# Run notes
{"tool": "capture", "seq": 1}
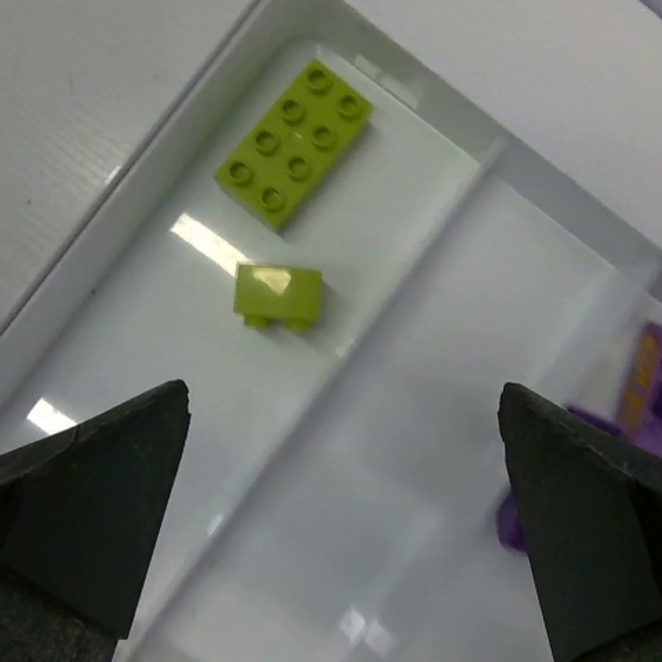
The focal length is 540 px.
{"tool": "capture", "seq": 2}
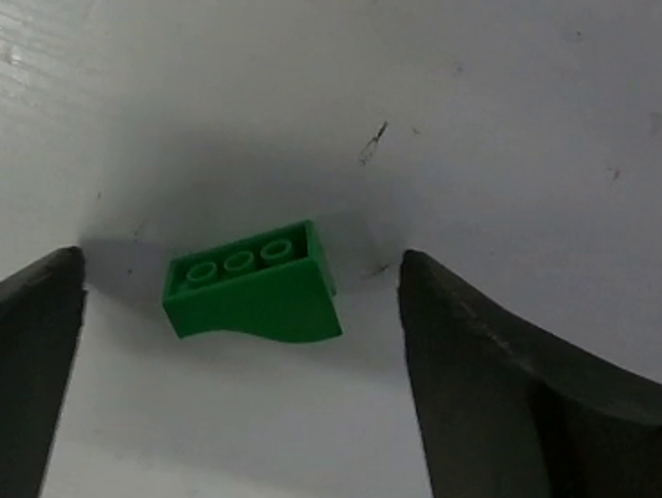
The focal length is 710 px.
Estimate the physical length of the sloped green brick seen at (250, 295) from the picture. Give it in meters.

0.033 meters.

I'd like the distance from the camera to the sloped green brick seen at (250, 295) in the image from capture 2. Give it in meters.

0.139 meters.

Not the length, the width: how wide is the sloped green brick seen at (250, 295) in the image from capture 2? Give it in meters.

0.021 meters.

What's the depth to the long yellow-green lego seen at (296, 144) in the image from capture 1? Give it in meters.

0.217 meters.

